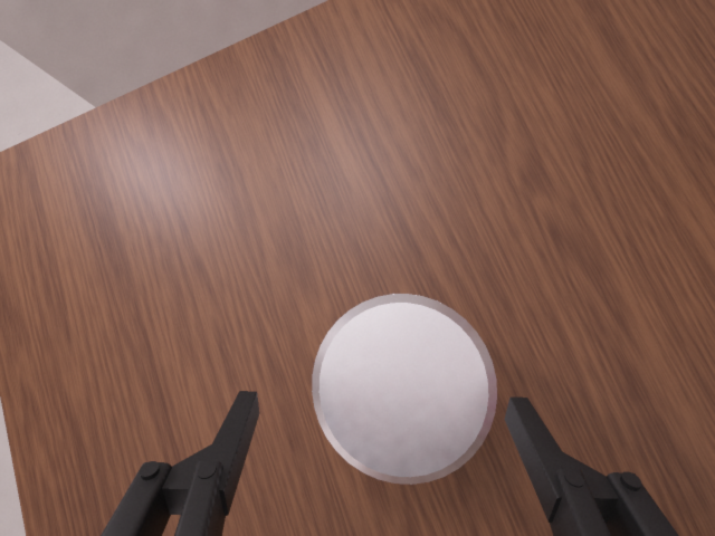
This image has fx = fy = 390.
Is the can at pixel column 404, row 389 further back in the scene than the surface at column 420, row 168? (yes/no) no
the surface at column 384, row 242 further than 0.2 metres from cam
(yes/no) yes
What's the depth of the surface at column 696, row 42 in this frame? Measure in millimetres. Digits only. 267
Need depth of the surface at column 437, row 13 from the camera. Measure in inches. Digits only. 11.7
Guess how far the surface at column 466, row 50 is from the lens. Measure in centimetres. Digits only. 28.9
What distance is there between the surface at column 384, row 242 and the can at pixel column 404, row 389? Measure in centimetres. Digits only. 13.9
